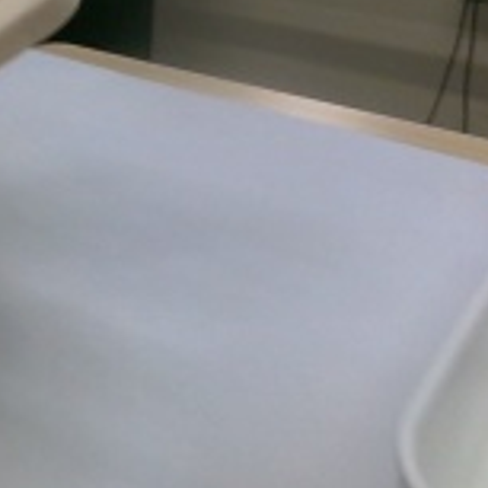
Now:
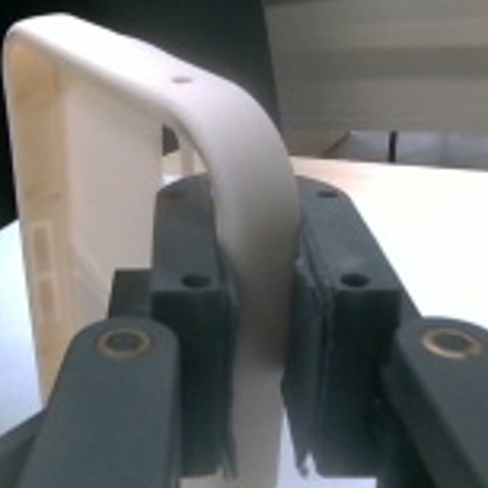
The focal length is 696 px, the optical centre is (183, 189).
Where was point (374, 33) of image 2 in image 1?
[252, 4]
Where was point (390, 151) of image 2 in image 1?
hidden
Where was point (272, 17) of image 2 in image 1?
out of view
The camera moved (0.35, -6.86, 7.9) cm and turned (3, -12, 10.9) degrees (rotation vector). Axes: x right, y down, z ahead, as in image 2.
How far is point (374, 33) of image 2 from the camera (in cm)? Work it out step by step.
In image 1: (252, 4)
Lens distortion: small
Without the rotation = (252, 4) rotated by (-3, 12, -10.9) degrees = (367, 12)
Parallax in y = 12 - 33 = -21 px
Pixels from centre = 12 - 189 = -177 px
Depth = (focal length · move down - pixels from centre · move ahead) / parallax = (696 · (-6.86) - (-177) · 7.9) / (-21) = (-4774.56 - (-1398.3)) / (-21) = -3376.26 / (-21) = 160.8 cm
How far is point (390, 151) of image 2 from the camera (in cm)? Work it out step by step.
In image 1: hidden, so can't triangulate
Depth by eye ≈ 195.2 cm
